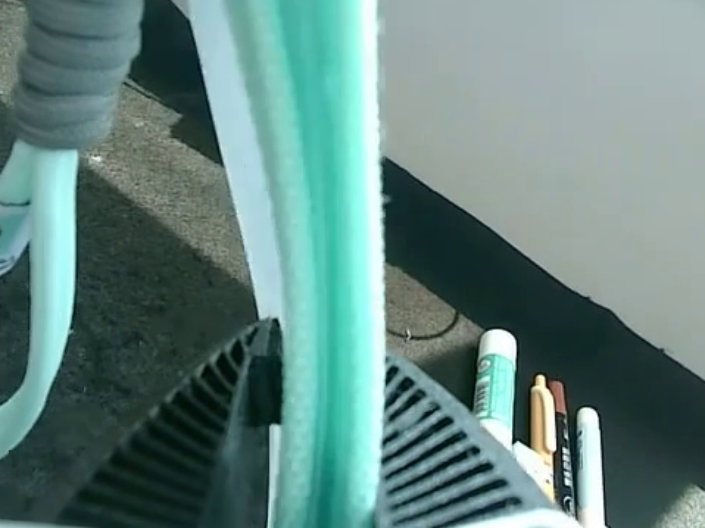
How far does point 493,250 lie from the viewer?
1.545ft

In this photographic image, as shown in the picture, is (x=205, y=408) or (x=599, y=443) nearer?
(x=205, y=408)

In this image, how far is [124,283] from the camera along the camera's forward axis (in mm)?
300

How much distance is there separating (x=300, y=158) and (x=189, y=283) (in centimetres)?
23.8

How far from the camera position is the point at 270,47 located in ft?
0.289

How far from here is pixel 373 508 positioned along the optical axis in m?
0.094

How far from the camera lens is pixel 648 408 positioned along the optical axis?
1.384 ft

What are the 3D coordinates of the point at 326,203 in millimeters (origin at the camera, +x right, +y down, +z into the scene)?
(-4, -9, 94)

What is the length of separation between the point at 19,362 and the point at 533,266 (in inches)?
13.69

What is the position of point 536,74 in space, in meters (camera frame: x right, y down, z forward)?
(0.118, -0.123, 0.430)

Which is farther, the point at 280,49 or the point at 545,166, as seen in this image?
the point at 545,166

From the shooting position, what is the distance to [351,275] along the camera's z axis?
0.097 metres

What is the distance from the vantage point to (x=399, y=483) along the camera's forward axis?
9.2 centimetres

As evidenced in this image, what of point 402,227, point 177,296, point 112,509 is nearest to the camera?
point 112,509

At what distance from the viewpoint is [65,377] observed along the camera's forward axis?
0.254 meters

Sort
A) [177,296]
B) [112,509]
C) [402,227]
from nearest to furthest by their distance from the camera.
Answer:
1. [112,509]
2. [177,296]
3. [402,227]

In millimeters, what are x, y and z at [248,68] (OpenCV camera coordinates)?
(-14, -27, 90)

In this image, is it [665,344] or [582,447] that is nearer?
[582,447]

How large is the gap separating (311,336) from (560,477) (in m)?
0.263

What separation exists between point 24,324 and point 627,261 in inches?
15.13

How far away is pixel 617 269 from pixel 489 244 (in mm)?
90

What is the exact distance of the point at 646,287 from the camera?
476 millimetres

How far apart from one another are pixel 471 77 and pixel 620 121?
98 millimetres
